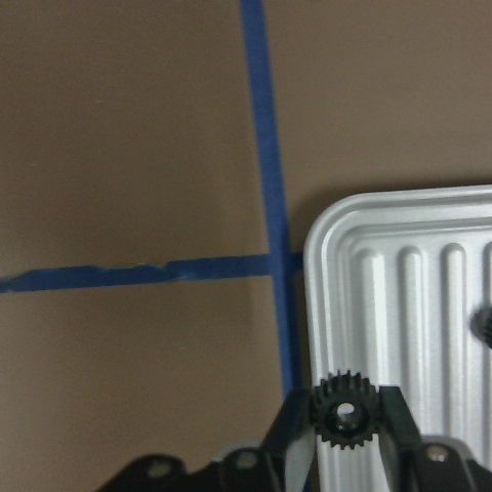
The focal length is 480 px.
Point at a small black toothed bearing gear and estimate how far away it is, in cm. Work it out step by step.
Position in the image: (345, 400)
Opposite edges: (345, 374), (345, 447)
Size in pixels = 447 - 374 = 73 px
True size ~ 2.1 cm
Depth = focal length * true size / size in pixels = 480 * 2.1 / 73 = 13.8 cm
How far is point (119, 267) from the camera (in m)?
0.217
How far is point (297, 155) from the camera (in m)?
0.212
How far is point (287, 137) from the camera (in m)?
0.210
